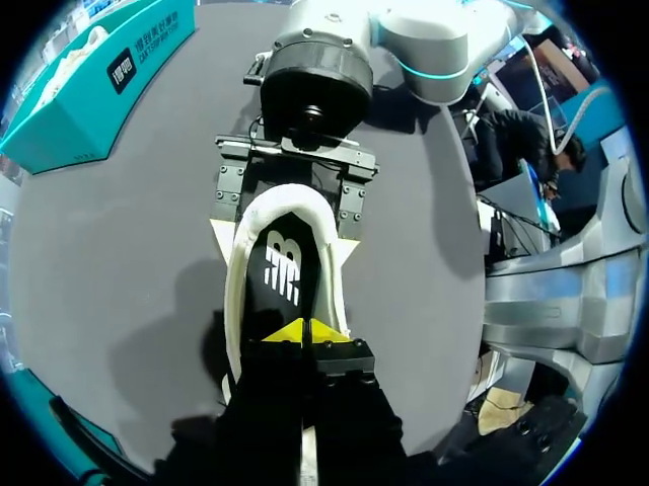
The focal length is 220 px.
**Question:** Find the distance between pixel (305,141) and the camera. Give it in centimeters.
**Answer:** Around 14.5 cm

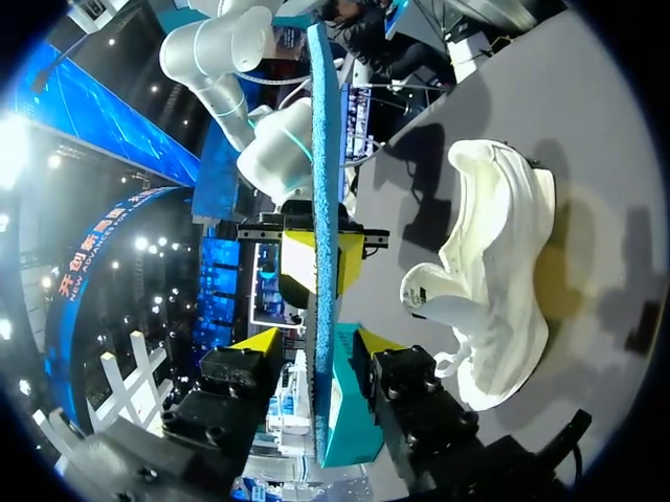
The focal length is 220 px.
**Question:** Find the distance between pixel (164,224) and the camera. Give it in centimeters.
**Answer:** Around 435.7 cm

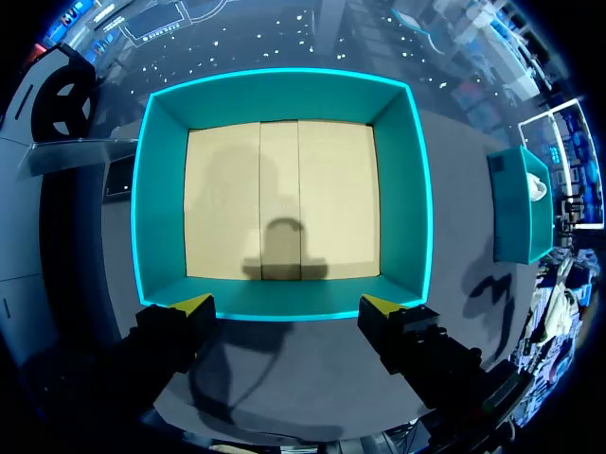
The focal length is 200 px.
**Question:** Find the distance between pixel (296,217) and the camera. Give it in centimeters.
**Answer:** Around 33.1 cm

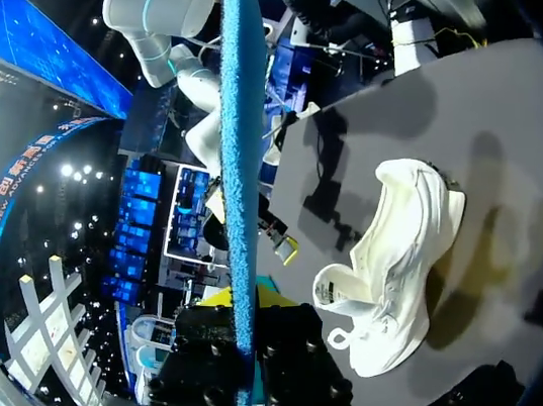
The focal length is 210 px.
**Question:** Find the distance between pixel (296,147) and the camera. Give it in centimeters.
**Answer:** Around 79.6 cm

